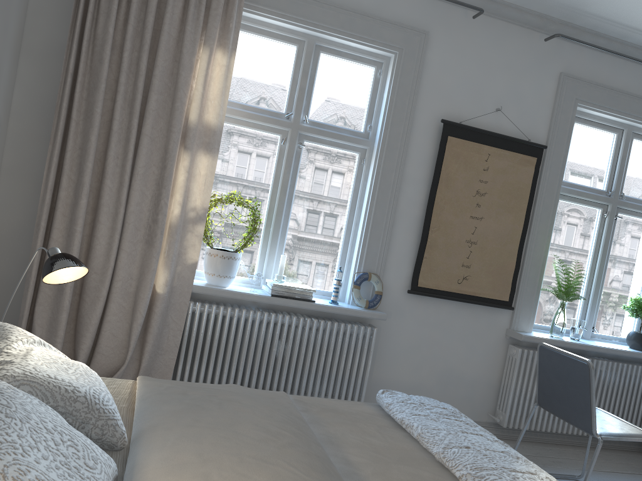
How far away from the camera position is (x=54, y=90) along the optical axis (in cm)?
301

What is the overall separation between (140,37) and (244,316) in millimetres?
1611

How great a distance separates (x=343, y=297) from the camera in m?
3.59

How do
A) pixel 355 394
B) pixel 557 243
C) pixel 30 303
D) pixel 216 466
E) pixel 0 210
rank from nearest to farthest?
1. pixel 216 466
2. pixel 30 303
3. pixel 0 210
4. pixel 355 394
5. pixel 557 243

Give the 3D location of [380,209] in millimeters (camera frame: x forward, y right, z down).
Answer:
(3508, 374, -260)

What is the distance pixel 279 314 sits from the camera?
3.28 metres

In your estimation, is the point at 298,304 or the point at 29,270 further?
the point at 298,304

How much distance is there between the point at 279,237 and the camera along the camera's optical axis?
3.46m

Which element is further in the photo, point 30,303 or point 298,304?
point 298,304

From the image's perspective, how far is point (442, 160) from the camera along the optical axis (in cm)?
356

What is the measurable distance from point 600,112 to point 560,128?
1.20ft

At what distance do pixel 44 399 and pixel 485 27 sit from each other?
3392 mm

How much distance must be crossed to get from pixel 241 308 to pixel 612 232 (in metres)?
2.79

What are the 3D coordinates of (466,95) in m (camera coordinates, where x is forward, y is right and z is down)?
(3.61, 0.94, -1.01)

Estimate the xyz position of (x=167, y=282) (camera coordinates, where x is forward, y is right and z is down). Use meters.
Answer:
(2.98, -0.82, 0.17)

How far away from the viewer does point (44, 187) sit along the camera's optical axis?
2781 millimetres

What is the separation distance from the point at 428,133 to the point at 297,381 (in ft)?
5.78

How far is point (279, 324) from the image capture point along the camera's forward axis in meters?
3.27

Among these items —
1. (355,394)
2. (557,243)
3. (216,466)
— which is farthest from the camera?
(557,243)

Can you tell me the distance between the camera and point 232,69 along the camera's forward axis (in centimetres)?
302

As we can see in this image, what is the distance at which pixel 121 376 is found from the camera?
297 cm

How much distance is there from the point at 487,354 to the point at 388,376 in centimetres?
73
